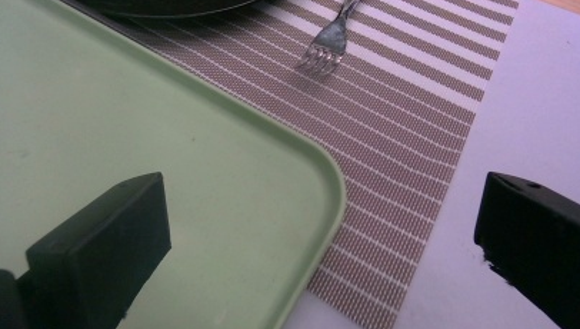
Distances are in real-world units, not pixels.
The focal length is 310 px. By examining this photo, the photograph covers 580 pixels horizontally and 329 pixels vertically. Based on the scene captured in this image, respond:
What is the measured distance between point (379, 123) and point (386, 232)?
0.225ft

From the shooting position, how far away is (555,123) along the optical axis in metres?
0.20

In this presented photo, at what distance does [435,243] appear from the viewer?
0.16 m

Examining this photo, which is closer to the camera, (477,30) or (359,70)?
(359,70)

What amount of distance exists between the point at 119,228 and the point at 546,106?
10.09 inches

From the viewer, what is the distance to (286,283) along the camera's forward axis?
14.7 centimetres

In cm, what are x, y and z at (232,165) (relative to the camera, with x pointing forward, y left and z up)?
(17.3, 3.2, 0.0)

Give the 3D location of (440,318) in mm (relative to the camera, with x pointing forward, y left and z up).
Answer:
(146, -72, -73)

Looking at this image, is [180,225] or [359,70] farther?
[359,70]

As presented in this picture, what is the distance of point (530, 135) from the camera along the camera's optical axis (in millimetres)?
195

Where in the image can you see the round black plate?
(167, 0)

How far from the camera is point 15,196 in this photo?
0.16 metres

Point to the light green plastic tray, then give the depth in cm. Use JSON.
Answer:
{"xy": [133, 143], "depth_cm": 17.7}

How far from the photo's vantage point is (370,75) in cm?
21.1

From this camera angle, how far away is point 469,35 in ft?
0.77

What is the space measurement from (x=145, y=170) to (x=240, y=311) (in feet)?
0.29

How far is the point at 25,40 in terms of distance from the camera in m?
0.21

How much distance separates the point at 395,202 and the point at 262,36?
14.5 centimetres

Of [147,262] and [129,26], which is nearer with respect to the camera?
[147,262]

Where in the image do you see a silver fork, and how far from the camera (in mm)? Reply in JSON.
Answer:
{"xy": [332, 37], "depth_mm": 221}
